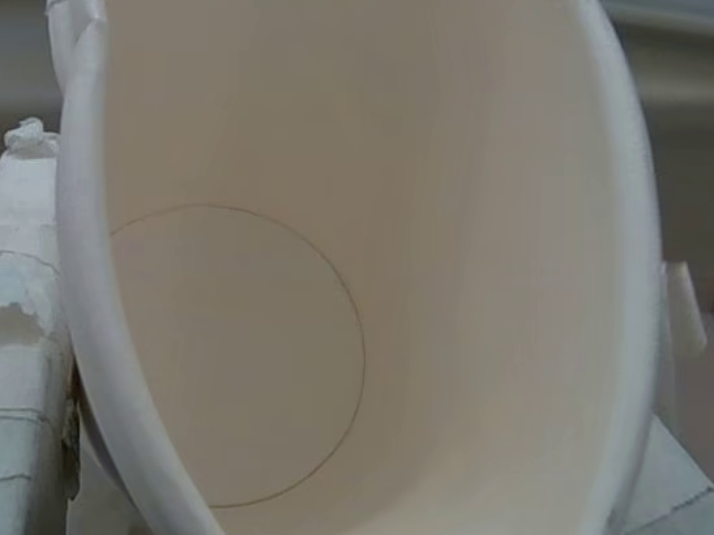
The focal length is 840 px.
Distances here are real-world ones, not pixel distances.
point-to-point distance point x=688, y=168–point x=692, y=93 = 39 mm.
point x=713, y=182 to point x=658, y=125 straight line = 53 mm.
estimated depth of point x=688, y=168 = 429 mm.
point x=658, y=125 depth value = 403 mm.
distance camera to point x=683, y=63 = 424 mm.
point x=713, y=182 observed depth = 437 mm.
point x=692, y=93 distance from lens = 406 mm.
